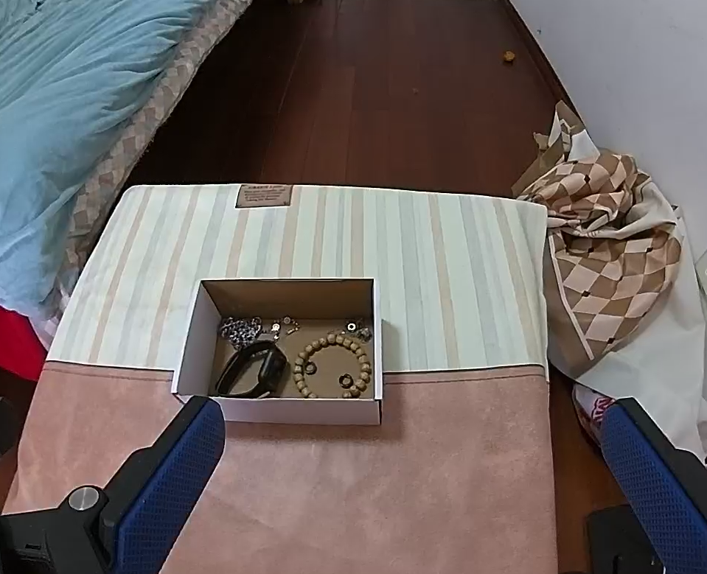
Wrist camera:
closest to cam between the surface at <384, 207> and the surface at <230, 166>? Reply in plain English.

The surface at <384, 207> and the surface at <230, 166> differ in depth, and the closer of them is the surface at <384, 207>.

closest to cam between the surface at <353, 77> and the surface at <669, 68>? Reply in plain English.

The surface at <353, 77> and the surface at <669, 68> differ in depth, and the closer of them is the surface at <669, 68>.

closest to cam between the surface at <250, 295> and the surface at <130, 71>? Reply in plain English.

The surface at <250, 295> and the surface at <130, 71> differ in depth, and the closer of them is the surface at <250, 295>.

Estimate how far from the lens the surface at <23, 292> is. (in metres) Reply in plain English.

Seen from the camera, the surface at <23, 292> lies at a depth of 0.50 meters.

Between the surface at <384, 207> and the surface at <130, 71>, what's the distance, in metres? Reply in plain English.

The vector from the surface at <384, 207> to the surface at <130, 71> has a length of 0.54 meters.

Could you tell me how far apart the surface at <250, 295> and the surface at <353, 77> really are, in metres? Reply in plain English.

Measured point to point, the surface at <250, 295> and the surface at <353, 77> are 1.38 meters apart.

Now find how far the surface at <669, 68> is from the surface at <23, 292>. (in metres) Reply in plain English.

Taking depth into account, the surface at <23, 292> and the surface at <669, 68> are 1.26 meters apart.

